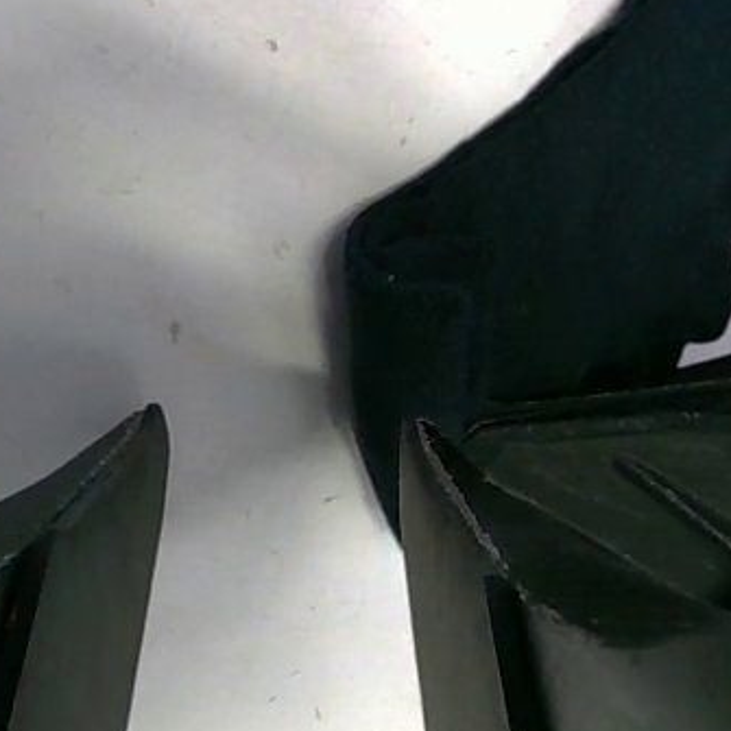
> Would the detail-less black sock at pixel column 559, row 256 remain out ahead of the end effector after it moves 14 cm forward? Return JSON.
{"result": false}
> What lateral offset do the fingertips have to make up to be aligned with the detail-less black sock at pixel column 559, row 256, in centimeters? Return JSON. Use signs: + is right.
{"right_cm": 6.3}
